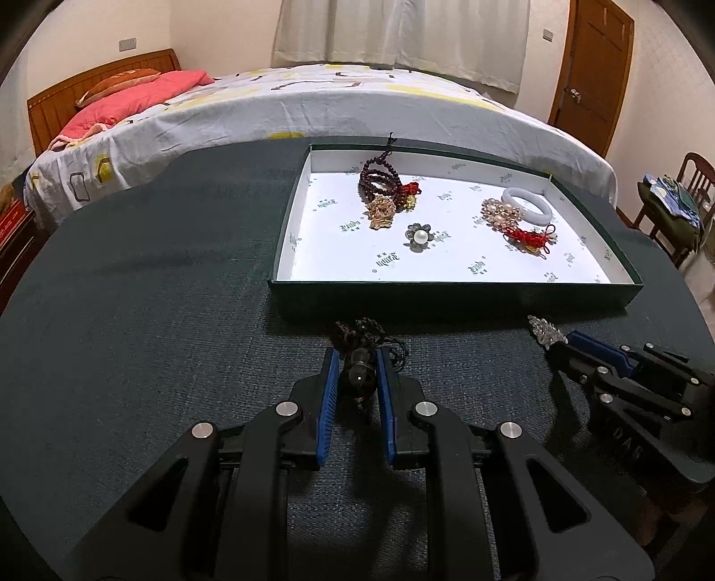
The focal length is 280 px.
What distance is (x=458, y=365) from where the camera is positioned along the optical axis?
0.146m

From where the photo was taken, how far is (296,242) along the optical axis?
20.6 cm

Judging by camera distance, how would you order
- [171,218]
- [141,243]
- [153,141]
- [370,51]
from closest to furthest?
[141,243]
[171,218]
[153,141]
[370,51]

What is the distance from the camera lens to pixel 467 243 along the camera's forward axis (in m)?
0.220

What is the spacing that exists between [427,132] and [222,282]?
45.6 centimetres

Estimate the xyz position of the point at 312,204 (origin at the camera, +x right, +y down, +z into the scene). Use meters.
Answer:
(-0.042, -0.079, 0.246)

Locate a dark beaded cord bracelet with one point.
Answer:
[361, 375]

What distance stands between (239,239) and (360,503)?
0.661 ft

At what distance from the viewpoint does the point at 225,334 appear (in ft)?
0.495

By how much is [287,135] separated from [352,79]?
38.4 cm

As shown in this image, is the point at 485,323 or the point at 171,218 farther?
the point at 171,218

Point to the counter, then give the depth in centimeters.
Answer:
[134,313], 15.3 centimeters

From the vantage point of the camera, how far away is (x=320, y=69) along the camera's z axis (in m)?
1.013

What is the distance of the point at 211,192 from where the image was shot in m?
0.261

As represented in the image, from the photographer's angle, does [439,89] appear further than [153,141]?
Yes

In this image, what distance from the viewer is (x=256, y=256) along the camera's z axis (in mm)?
196

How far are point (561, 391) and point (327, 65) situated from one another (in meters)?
1.842

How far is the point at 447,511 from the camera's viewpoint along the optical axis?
41 mm

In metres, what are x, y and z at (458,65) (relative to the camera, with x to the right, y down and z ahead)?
(0.636, -1.414, 1.229)
